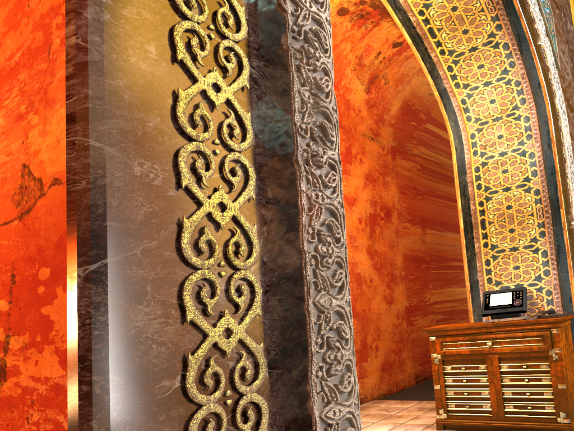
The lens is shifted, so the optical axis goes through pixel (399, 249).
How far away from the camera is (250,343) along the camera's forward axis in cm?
133

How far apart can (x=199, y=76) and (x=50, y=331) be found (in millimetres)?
735

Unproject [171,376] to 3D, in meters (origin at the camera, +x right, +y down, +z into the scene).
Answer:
(-0.54, 0.30, 1.14)

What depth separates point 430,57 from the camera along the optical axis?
500cm

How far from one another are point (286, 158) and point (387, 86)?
22.0 feet

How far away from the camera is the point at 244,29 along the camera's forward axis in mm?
1472

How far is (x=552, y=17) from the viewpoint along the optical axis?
551 cm

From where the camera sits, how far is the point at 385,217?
787 cm

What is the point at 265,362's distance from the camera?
1360 mm

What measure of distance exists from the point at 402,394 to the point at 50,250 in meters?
6.58

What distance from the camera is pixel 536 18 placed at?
14.6 feet

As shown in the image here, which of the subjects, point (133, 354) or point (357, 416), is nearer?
point (133, 354)

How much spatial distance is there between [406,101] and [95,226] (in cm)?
781

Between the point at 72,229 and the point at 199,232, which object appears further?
the point at 199,232

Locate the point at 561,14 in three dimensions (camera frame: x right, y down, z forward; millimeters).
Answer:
(2018, -3039, 6184)

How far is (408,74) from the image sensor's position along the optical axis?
7972 mm

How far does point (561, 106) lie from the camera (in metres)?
4.84

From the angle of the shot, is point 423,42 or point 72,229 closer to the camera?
point 72,229

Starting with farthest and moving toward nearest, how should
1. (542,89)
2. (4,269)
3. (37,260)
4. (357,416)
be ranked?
(542,89), (357,416), (4,269), (37,260)

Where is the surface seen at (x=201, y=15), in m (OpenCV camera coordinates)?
(-0.58, -0.66, 1.34)

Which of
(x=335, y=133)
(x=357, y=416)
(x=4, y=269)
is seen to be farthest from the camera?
(x=335, y=133)

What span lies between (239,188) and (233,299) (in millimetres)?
326

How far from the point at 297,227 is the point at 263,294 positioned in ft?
0.86
